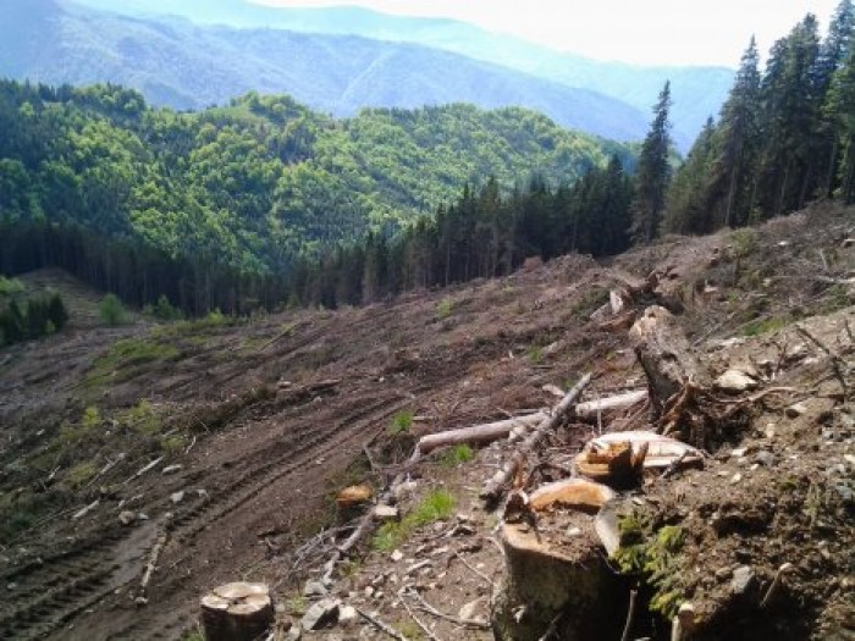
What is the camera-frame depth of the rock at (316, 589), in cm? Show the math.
Opposite edges: (303, 589), (327, 589)
Real size across the view ≈ 28.8 cm
Size in pixels = 327 - 303 = 24 px
Focal length ≈ 680 px
Depth = focal length * real size / size in pixels = 680 * 28.8 / 24 = 816.0 cm
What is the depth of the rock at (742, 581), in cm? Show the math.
Opposite edges: (742, 565), (742, 594)
Real size across the view ≈ 17.3 cm
Size in pixels = 594 - 565 = 29 px
Depth = focal length * real size / size in pixels = 680 * 17.3 / 29 = 405.7 cm
